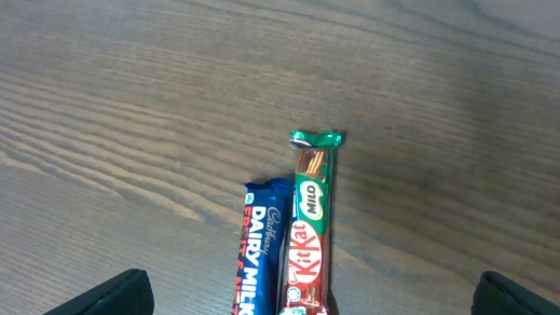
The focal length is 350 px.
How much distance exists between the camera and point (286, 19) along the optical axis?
32.4 centimetres

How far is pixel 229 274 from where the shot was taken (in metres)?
0.258

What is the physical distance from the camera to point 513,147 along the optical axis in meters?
0.245

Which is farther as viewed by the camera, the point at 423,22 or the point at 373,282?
the point at 423,22

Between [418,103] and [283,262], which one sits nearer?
[283,262]

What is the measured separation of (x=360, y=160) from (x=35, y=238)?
0.895ft

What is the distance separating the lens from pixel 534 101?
25.3cm

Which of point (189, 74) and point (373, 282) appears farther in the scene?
point (189, 74)

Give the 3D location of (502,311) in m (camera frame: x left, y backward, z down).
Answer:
(-0.051, -0.075, 0.036)

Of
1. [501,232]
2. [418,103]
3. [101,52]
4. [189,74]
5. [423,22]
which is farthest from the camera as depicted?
[101,52]

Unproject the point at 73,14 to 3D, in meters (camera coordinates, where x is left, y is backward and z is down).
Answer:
(0.211, -0.379, -0.147)

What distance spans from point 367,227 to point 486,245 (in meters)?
0.082

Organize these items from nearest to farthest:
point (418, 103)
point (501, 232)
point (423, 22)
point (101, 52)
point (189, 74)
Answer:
point (501, 232) < point (418, 103) < point (423, 22) < point (189, 74) < point (101, 52)

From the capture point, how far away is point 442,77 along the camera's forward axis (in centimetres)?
27.5

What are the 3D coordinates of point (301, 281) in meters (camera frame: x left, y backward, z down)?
(-0.014, -0.227, 0.081)

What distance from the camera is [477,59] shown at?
274 millimetres

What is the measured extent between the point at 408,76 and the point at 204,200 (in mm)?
193

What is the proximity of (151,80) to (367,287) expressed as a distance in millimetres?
257

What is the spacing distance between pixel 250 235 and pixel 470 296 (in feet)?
0.502

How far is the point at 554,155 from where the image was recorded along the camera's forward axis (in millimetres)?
237

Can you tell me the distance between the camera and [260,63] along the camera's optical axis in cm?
31.4

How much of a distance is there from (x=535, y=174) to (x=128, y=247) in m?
0.310

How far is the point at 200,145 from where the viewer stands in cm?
29.8
